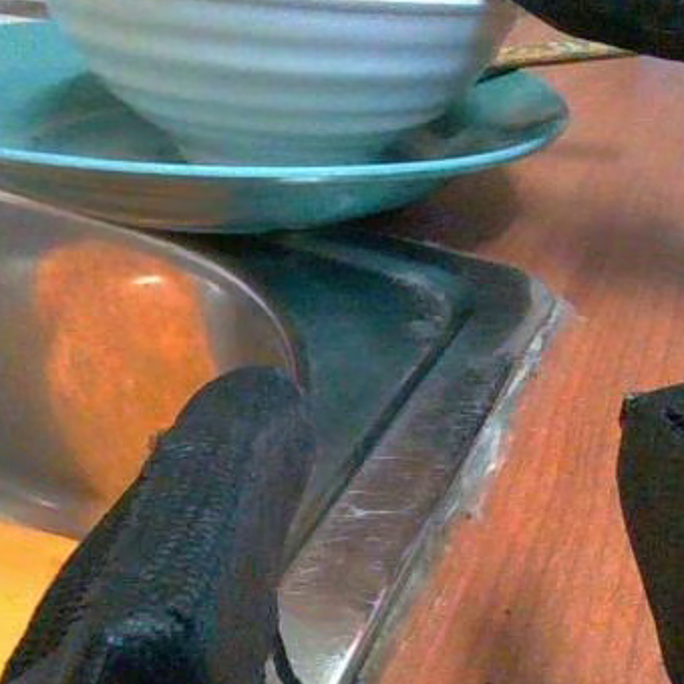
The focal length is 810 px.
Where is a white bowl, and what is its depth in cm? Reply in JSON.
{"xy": [270, 51], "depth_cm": 20.6}
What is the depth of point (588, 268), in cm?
26.1
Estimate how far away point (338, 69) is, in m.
0.216
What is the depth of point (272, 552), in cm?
8.3
